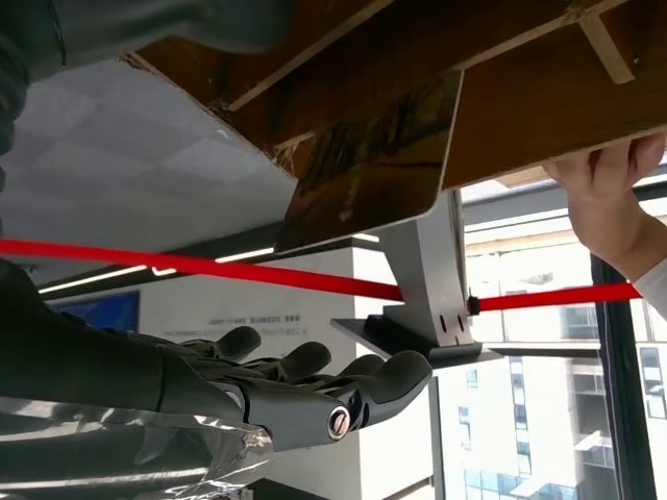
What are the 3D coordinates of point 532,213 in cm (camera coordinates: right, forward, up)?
(147.8, 345.0, 27.6)

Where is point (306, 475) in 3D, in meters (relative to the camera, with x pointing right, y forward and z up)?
(-0.205, 3.368, -1.713)

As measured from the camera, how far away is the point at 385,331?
1.27 meters

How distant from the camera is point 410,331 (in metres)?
1.27

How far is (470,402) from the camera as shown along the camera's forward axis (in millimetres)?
3924

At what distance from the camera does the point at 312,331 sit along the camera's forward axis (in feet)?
11.60

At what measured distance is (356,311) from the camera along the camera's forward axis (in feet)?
10.96

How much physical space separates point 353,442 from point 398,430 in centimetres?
55.0

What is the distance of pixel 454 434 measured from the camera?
3965mm

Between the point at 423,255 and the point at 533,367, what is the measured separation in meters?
2.87

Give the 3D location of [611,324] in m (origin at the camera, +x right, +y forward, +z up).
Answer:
(1.919, 3.210, -0.518)

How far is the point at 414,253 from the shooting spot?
1.29m

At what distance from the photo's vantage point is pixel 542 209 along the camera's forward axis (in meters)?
3.40

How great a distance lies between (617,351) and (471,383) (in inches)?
46.21

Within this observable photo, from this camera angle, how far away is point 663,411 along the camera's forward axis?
10.000ft
